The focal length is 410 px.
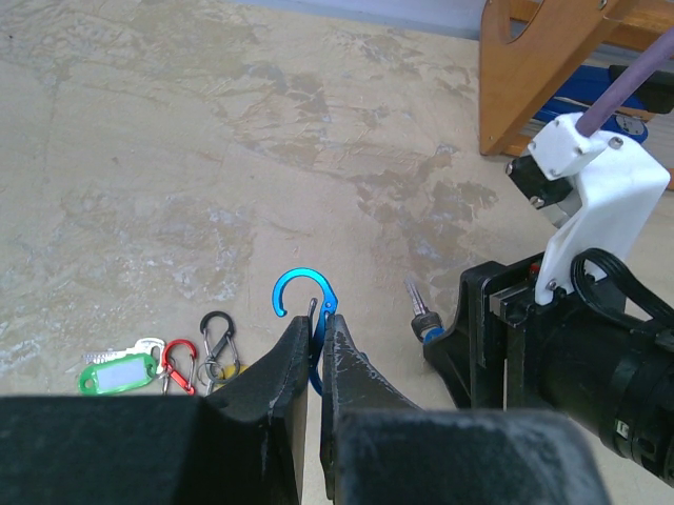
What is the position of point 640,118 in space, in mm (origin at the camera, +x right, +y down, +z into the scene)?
(286, -132, 387)

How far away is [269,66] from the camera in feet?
1.227

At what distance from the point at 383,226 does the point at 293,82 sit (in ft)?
0.523

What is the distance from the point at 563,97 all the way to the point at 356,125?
0.640 ft

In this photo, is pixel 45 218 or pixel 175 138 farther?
pixel 175 138

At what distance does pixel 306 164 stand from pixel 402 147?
8.9 cm

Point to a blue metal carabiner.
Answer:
(279, 291)

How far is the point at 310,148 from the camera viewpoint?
1.152 ft

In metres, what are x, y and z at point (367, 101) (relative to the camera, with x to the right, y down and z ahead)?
(0.023, -0.143, 0.377)

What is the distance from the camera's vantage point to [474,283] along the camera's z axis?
194 millimetres

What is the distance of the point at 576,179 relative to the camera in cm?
16.0

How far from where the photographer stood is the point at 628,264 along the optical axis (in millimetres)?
361

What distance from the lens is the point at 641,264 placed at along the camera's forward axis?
36.4cm

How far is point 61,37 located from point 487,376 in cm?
43.0

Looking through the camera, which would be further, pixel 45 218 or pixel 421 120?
pixel 421 120

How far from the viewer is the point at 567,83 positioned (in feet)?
1.180

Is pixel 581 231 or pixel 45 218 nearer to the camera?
pixel 581 231

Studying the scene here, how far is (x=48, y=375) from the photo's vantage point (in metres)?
0.265
